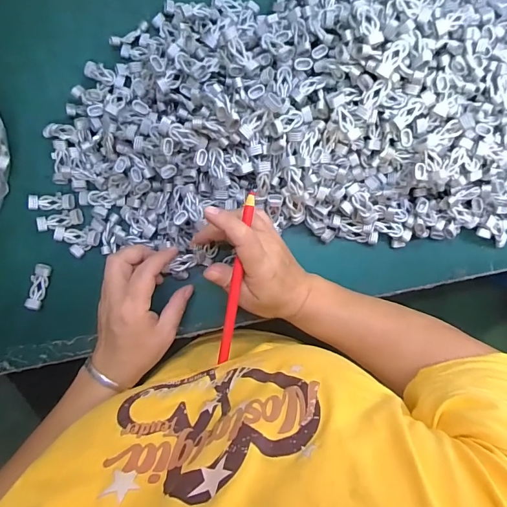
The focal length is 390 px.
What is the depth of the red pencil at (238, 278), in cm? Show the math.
Opposite edges: (251, 192), (222, 362)
Physical span across the view ≈ 15.3 cm
Apparent span = sqrt((251 - 222)^2 + (362 - 192)^2) = 172 px
Distance from the camera = focal length * physical span / apparent span = 390 * 15.3 / 172 = 34.7 cm
